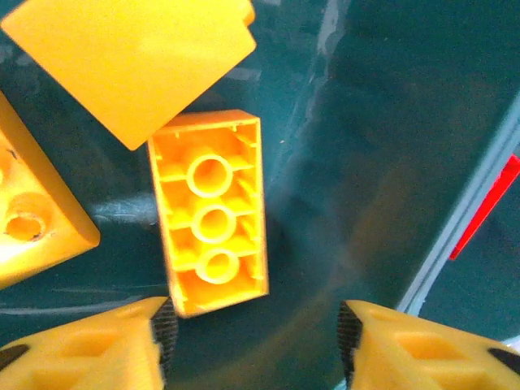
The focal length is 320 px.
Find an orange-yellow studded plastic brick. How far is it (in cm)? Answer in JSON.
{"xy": [206, 153], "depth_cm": 9.2}
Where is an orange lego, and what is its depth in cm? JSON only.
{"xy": [134, 60], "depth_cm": 6.4}
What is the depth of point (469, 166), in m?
0.080
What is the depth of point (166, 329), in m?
0.087
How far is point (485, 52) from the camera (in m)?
0.078
